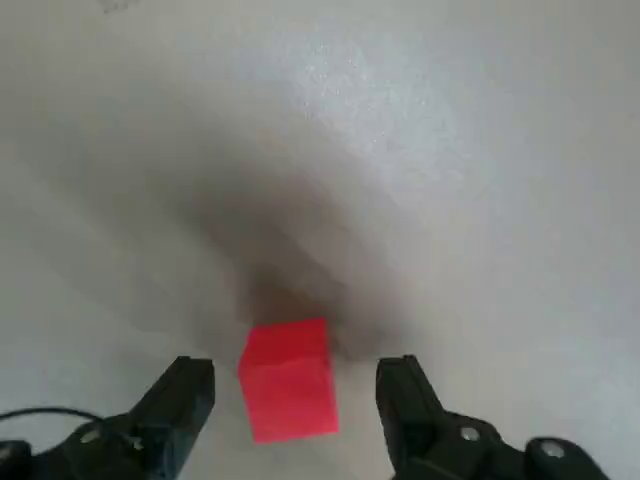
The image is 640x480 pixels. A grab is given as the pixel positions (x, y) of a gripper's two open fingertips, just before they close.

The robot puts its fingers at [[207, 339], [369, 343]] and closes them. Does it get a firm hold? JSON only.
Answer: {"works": true}

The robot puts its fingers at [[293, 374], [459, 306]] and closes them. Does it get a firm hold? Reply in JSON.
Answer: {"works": false, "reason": "finger_hits_object"}

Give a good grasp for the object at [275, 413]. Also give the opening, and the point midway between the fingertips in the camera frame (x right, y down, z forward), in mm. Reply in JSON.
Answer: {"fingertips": [[229, 374], [355, 353]], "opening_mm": 57, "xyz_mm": [-14, 54, 172]}

